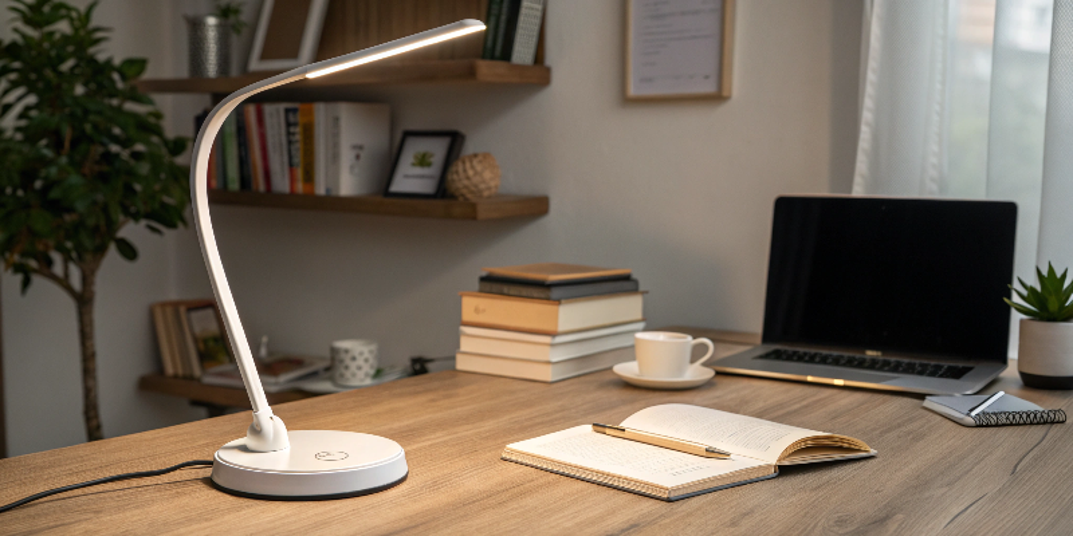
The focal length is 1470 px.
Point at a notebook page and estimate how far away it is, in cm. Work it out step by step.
Position in the image: (628, 457)
Edges: (507, 446), (762, 465)
Span in the image = √((762 - 507)² + (465 - 446)²) = 256 px
Real span ≈ 21.4 cm
Depth = focal length · real span / span in the image = 1470 · 21.4 / 256 = 122.9 cm
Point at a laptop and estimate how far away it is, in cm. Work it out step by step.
Position in the image: (887, 295)
Edges: (715, 365), (1010, 276)
Span in the image = √((1010 - 715)² + (365 - 276)²) = 308 px
Real span ≈ 34.1 cm
Depth = focal length · real span / span in the image = 1470 · 34.1 / 308 = 162.8 cm
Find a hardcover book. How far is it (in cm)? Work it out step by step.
Position in the image: (550, 312)
Edges: (462, 312), (643, 311)
Span in the image = √((643 - 462)² + (312 - 311)²) = 181 px
Real span ≈ 20.3 cm
Depth = focal length · real span / span in the image = 1470 · 20.3 / 181 = 164.9 cm
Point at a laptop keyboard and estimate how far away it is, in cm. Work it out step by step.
Position in the image: (869, 362)
Edges: (757, 357), (969, 370)
Span in the image = √((969 - 757)² + (370 - 357)²) = 212 px
Real span ≈ 22.9 cm
Depth = focal length · real span / span in the image = 1470 · 22.9 / 212 = 158.8 cm
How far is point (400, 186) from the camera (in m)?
2.12
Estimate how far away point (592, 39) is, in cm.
200.4
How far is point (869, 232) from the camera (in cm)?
164.8
